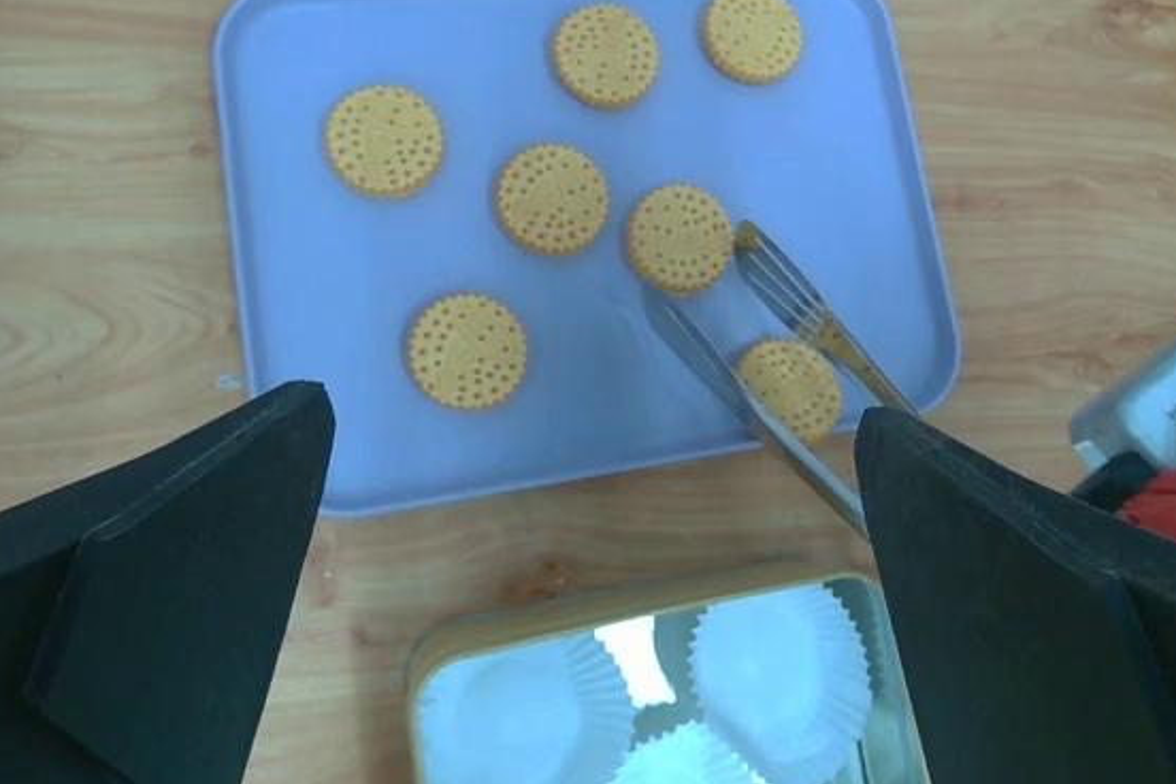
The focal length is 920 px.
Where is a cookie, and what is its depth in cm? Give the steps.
Location: (554, 197)
Edge pixels: (495, 200), (608, 200)
Span in the image = 608 - 495 = 113 px
Real span ≈ 4.8 cm
Depth = focal length · real span / span in the image = 920 · 4.8 / 113 = 39.1 cm
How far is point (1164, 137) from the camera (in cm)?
48.6
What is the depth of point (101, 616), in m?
0.083
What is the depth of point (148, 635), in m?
0.091
